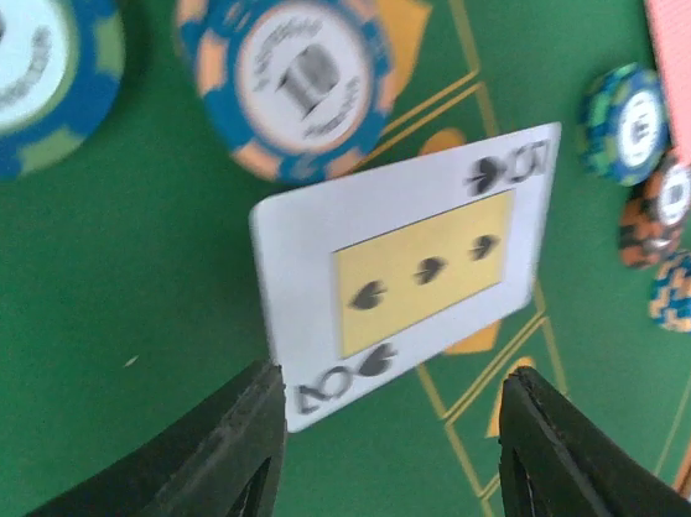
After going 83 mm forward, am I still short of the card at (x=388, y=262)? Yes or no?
No
